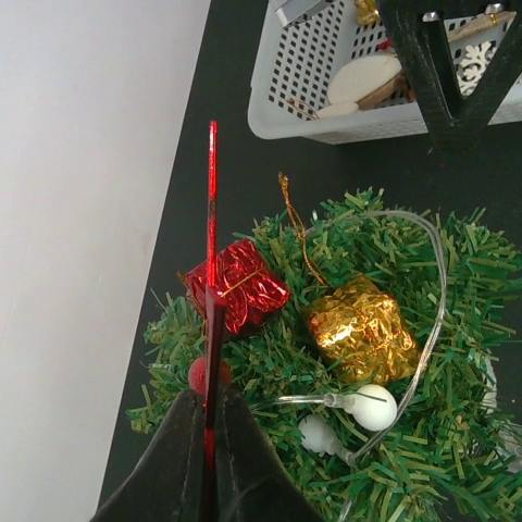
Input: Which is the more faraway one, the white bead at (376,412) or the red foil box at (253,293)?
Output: red foil box
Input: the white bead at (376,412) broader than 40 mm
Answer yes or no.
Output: no
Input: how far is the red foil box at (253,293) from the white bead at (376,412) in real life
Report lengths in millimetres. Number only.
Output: 63
